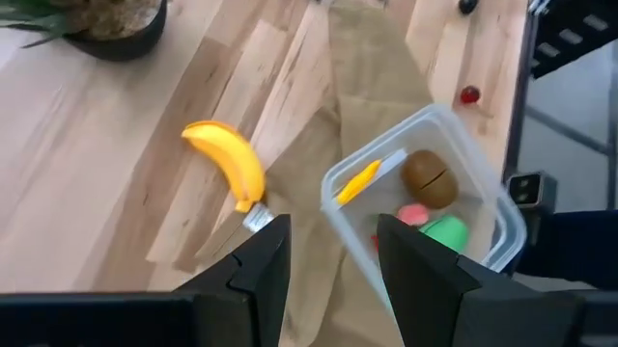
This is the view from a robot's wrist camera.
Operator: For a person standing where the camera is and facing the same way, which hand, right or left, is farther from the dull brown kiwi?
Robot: left
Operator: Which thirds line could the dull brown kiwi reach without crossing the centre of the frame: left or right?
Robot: right
